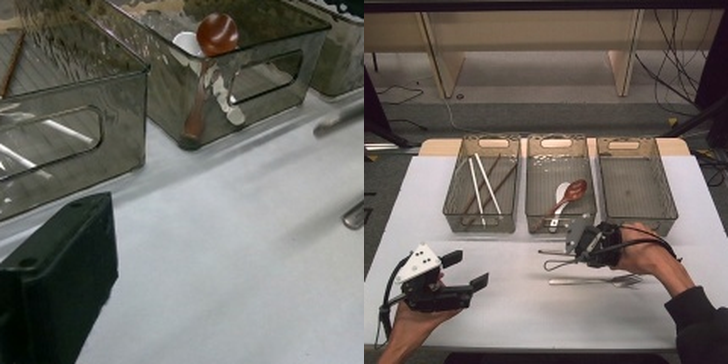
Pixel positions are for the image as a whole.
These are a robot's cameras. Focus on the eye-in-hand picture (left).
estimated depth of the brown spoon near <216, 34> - 14.0 inches
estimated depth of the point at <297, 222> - 9.4 inches
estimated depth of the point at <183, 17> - 18.9 inches
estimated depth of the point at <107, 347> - 6.9 inches
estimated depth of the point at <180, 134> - 11.0 inches
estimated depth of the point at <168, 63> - 10.0 inches
